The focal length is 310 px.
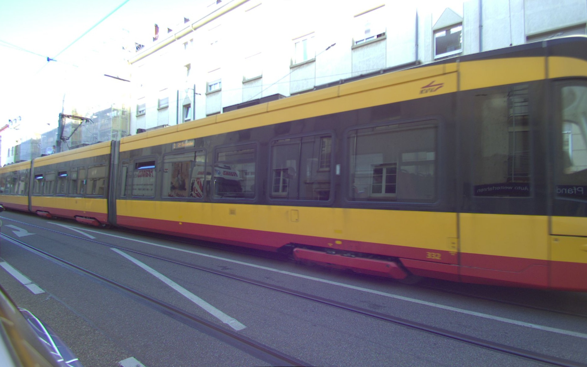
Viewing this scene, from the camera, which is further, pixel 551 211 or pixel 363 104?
pixel 363 104

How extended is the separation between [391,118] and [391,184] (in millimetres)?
955

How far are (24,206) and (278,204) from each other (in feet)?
65.0

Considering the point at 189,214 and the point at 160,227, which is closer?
the point at 189,214

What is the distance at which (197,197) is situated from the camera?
7.51 metres

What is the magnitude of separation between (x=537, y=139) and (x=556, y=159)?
32 centimetres

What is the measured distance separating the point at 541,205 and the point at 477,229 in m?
0.72

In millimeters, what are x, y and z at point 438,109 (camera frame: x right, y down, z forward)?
(2056, -969, 4187)

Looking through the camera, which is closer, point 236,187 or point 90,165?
point 236,187

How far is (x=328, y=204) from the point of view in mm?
5166

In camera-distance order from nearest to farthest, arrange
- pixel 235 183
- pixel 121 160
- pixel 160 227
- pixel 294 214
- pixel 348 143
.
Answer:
pixel 294 214
pixel 235 183
pixel 348 143
pixel 160 227
pixel 121 160

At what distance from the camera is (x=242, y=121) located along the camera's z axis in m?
6.69

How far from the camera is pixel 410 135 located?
21.5 ft

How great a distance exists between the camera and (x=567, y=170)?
3.46 metres

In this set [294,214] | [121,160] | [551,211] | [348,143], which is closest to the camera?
[551,211]

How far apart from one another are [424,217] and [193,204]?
17.8 ft

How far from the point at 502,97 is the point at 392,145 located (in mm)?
1451

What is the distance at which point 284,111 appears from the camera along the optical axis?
19.6 feet

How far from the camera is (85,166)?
487 inches

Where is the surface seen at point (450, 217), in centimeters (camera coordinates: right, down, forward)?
(213, 45, 403)

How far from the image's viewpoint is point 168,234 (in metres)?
8.47

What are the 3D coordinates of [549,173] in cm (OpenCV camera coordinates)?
(304, -11, 355)

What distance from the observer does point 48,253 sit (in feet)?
23.2
